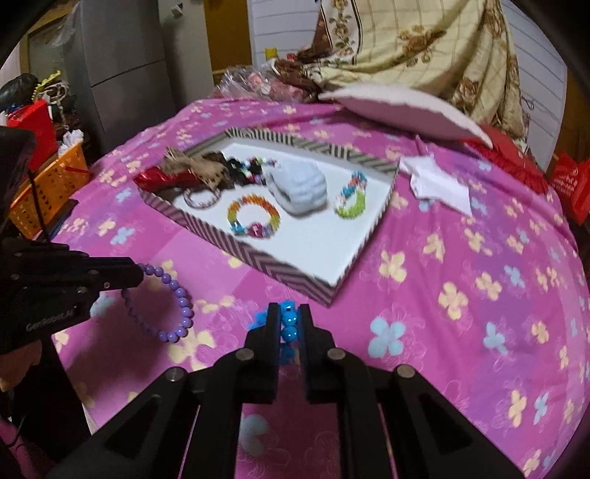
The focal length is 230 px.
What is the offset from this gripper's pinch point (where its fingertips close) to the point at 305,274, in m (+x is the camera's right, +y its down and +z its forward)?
(0.014, -0.020, 0.037)

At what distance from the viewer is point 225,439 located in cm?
3.8

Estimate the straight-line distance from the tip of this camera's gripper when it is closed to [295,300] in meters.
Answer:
0.065

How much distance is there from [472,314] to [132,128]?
5.202 feet

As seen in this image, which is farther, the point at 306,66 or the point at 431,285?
the point at 306,66

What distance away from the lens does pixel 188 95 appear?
1.339m

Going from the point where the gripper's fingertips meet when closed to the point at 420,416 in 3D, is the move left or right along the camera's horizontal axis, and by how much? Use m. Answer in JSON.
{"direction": "right", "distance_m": 0.036}

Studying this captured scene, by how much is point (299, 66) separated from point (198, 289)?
1031 mm

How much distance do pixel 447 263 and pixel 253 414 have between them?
0.792 ft

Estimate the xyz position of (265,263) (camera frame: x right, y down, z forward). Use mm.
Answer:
(-16, 10, 192)

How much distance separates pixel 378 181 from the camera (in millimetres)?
302

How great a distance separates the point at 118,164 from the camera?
458 mm

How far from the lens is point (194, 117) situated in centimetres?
60.5

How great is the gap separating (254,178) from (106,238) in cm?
24.5

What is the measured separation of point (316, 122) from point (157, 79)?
1230 mm

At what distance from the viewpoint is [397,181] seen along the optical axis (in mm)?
310

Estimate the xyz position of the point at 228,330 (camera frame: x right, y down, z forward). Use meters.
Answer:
(-0.047, 0.066, 0.177)

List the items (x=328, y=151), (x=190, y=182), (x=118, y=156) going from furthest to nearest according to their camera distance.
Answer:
(x=118, y=156)
(x=328, y=151)
(x=190, y=182)

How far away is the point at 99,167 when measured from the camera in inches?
18.95

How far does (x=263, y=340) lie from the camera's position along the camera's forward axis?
3.40 inches

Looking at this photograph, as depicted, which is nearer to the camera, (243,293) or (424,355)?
(424,355)

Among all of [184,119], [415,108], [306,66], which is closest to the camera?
[415,108]

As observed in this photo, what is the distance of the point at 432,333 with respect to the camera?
0.518 ft

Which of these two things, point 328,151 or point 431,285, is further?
point 328,151

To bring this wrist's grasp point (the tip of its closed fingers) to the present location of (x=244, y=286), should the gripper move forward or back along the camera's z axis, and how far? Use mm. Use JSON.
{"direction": "forward", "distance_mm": 76}

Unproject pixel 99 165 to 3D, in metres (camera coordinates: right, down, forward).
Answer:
(-0.575, -0.269, 0.488)

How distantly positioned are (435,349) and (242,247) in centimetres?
19.2
